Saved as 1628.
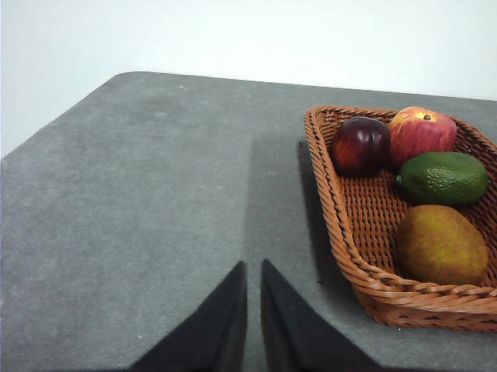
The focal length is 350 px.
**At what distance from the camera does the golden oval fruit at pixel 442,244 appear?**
9.8 inches.

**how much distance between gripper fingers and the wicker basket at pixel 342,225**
5.2 inches.

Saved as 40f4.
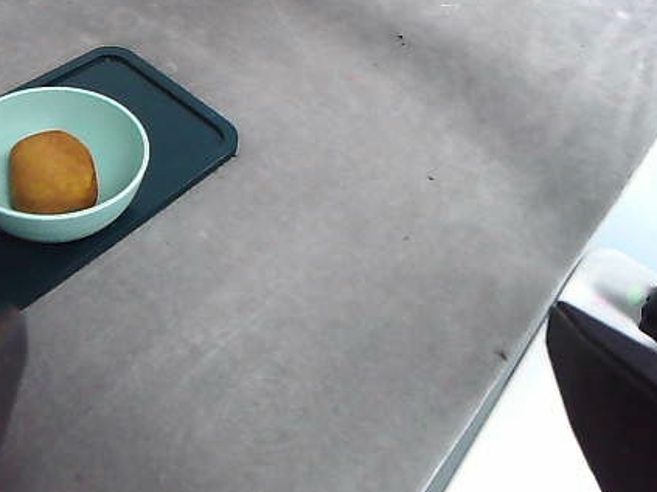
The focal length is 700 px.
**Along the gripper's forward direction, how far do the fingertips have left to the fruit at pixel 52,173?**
12.7 inches.

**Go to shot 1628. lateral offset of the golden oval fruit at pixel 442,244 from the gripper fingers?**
Right: 5.1 inches.

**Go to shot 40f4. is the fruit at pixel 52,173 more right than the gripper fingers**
No.

